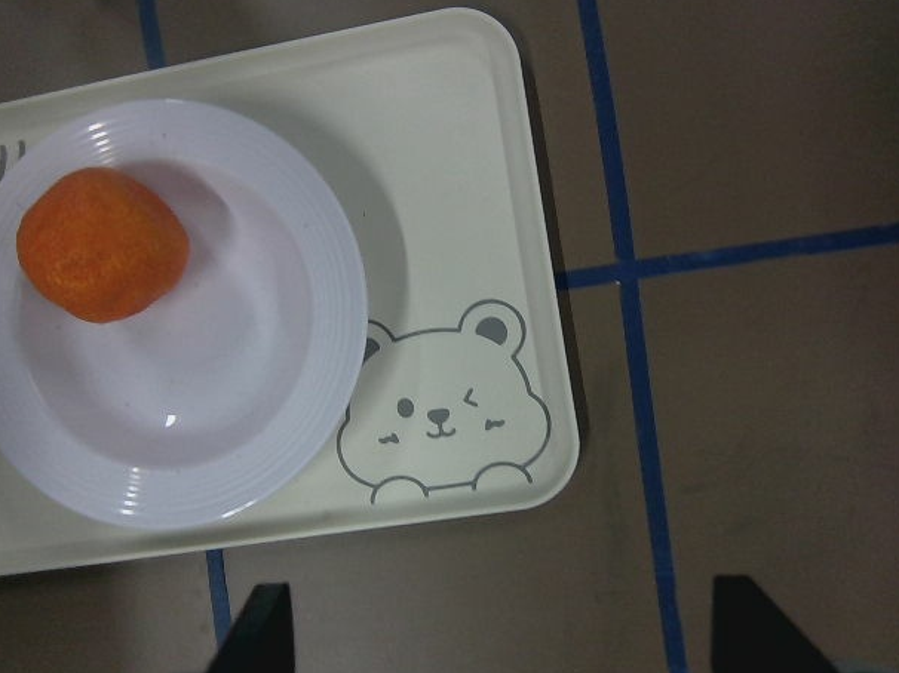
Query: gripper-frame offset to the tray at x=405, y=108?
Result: Go 3.5 centimeters left, 16.6 centimeters up and 22.4 centimeters forward.
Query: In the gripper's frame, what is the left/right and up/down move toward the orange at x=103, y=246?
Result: You'd go 17.0 centimeters left and 9.0 centimeters up.
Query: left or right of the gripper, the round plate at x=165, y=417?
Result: My answer: left.
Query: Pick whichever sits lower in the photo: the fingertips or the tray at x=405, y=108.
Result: The fingertips are lower in the photo.
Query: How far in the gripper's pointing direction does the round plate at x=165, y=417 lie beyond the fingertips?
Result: 22.3 centimeters or so.
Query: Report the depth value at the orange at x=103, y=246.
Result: Around 31.3 centimeters.
